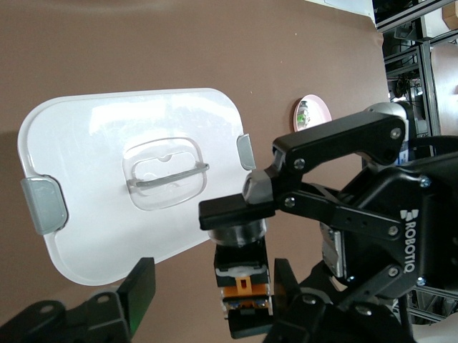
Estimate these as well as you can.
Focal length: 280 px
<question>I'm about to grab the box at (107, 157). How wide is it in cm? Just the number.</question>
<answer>32.5</answer>
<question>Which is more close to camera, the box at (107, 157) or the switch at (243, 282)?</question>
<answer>switch</answer>
